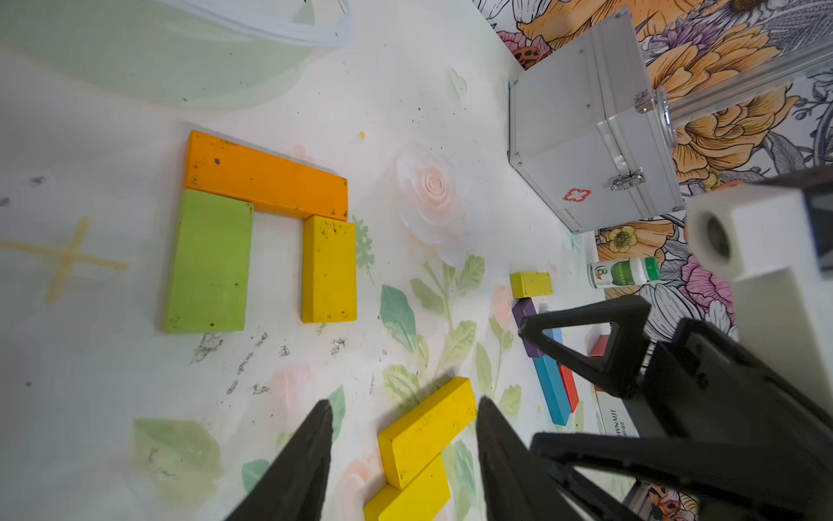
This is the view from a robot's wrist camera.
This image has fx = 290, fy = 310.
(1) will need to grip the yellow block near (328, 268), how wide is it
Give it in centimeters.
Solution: ~3.2 cm
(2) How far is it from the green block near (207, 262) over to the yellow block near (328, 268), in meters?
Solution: ~0.060 m
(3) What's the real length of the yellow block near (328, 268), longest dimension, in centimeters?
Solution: ~5.9 cm
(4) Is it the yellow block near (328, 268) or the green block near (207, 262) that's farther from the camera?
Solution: the yellow block
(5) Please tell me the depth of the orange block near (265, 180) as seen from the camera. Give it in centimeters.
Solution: ~15.9 cm
